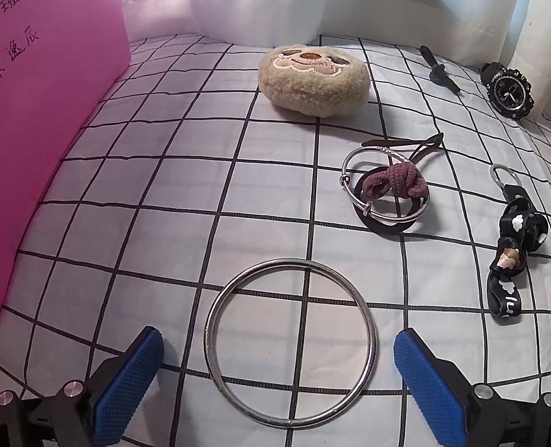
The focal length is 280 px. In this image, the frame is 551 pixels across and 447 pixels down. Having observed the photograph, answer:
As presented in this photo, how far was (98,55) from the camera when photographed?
18.4cm

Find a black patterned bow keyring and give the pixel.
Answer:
(516, 243)

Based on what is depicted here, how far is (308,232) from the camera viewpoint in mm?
137

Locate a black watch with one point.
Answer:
(508, 89)

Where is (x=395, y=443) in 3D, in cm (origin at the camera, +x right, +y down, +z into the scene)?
(5.0, 8.9, 8.2)

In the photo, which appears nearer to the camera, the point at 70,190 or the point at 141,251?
the point at 141,251

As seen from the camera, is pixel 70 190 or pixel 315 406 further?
pixel 70 190

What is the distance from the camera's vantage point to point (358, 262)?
12.8cm

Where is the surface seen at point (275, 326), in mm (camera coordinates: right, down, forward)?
(0, 42, 112)

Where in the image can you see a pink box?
[2,126]

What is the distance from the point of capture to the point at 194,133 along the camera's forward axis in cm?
17.8

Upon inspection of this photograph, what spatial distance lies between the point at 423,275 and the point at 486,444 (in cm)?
9.4

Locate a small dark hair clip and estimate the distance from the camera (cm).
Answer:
(440, 72), 23.0 cm

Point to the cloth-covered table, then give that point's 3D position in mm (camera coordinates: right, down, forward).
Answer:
(168,200), at (-59, -13, 148)

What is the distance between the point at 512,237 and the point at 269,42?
27.5cm

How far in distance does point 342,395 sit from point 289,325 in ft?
0.123

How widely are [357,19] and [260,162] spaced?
0.264m

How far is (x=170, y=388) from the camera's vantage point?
0.317 feet

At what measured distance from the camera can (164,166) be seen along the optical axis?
0.534 feet

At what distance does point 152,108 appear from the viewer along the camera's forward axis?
0.199 metres

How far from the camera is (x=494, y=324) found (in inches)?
4.22

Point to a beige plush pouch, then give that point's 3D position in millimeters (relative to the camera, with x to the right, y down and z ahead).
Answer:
[314, 79], at (23, -85, 150)

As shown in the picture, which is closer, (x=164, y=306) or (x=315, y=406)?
(x=315, y=406)
